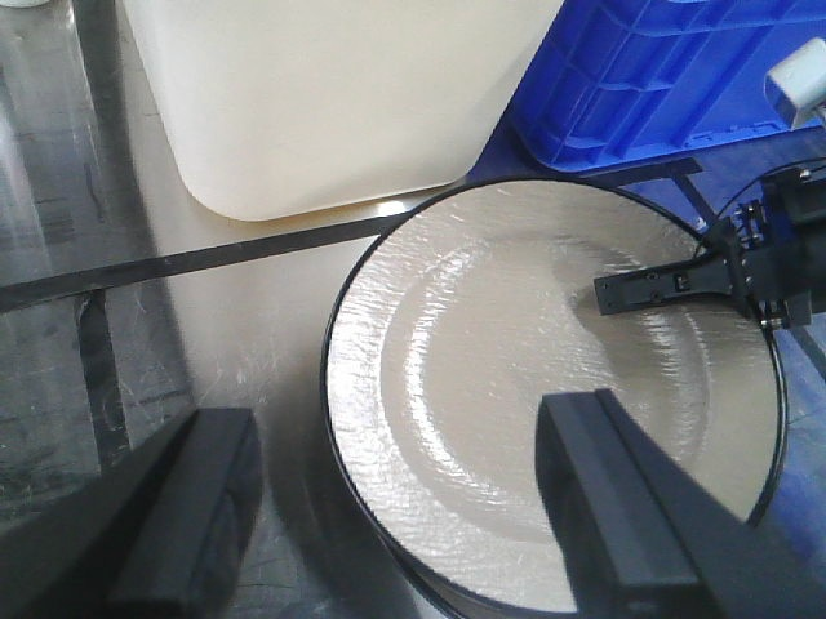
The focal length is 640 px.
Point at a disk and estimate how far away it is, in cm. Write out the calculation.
Pixel: (516, 374)
Edge pixels: (354, 485), (699, 303)
Size in pixels = √((699 − 354)² + (485 − 303)²) = 390 px
Physical size ≈ 21.1 cm
Distance = focal length × physical size ÷ size in pixels = 640 × 21.1 ÷ 390 = 34.6 cm
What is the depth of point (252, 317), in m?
0.404
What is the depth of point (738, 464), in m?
0.323
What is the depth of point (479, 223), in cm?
36.8
